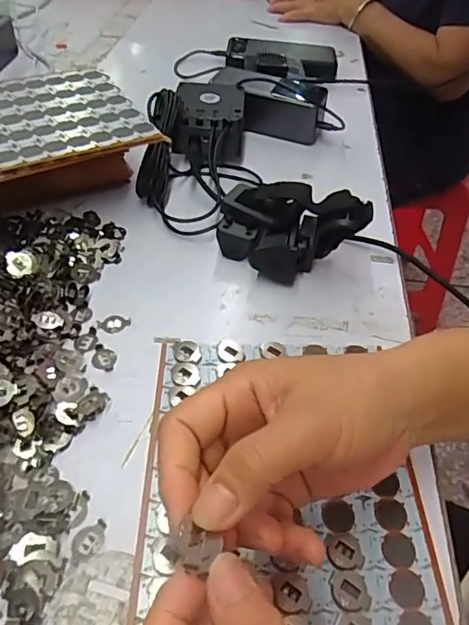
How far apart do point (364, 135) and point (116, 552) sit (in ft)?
2.089

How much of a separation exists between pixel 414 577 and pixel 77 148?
1.189 feet

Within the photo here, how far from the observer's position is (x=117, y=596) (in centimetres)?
27.7

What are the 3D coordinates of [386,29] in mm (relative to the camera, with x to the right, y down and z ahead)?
(248, -463, 780)

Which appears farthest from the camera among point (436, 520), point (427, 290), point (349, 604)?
point (427, 290)

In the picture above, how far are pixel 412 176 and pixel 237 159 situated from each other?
587 millimetres

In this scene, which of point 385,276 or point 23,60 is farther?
point 23,60

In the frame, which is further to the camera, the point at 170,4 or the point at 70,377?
the point at 170,4

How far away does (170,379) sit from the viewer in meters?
0.354

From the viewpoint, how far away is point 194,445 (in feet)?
0.773

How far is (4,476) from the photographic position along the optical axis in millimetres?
314

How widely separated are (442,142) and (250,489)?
85.4 cm

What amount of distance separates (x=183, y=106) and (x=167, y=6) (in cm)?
56.4

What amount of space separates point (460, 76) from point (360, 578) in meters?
0.710

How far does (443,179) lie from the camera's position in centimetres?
99.4

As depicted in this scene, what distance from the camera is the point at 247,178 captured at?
0.516m

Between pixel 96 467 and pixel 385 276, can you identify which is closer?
pixel 96 467

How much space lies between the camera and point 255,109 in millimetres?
555

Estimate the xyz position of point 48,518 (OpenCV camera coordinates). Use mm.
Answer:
(-97, 107, 297)

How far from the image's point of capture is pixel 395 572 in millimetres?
283

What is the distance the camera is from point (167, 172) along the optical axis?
1.567ft

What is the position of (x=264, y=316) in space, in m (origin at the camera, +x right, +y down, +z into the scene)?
(0.024, 0.001, 0.396)

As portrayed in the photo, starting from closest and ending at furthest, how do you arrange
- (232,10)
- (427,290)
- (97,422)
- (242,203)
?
(97,422) → (242,203) → (232,10) → (427,290)
